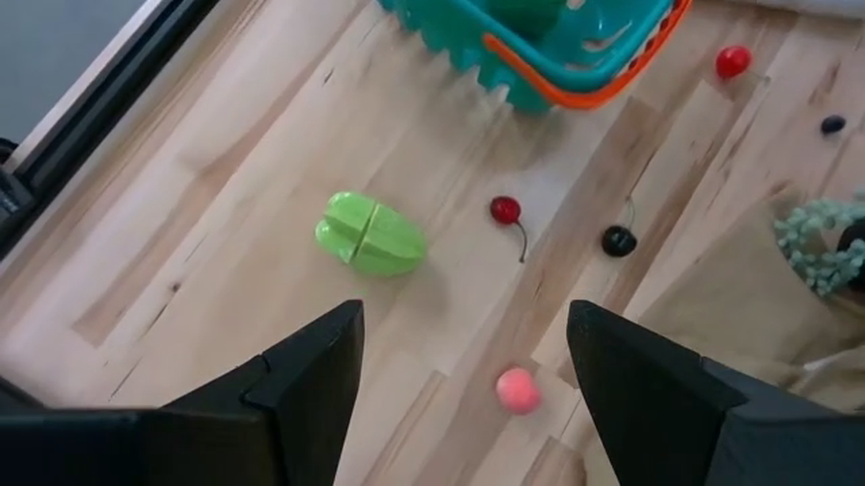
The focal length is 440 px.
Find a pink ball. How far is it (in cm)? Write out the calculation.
Location: (518, 392)
Edge pixels: (507, 371), (528, 412)
Span in pixels = √((528 - 507)² + (412 - 371)²) = 46 px
Real span ≈ 3.2 cm
Depth = focal length × real span / span in pixels = 440 × 3.2 / 46 = 30.6 cm
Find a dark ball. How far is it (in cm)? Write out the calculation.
Location: (616, 238)
Edge pixels: (606, 230), (629, 253)
Span in pixels = √((629 - 606)² + (253 - 230)²) = 33 px
Real span ≈ 2.5 cm
Depth = focal length × real span / span in pixels = 440 × 2.5 / 33 = 33.3 cm
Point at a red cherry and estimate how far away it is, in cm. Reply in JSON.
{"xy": [734, 56], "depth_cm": 36.3}
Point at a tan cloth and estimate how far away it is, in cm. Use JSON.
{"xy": [739, 311], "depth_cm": 35.0}
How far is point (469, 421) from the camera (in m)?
0.33
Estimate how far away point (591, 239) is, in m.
0.35
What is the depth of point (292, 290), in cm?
33.0
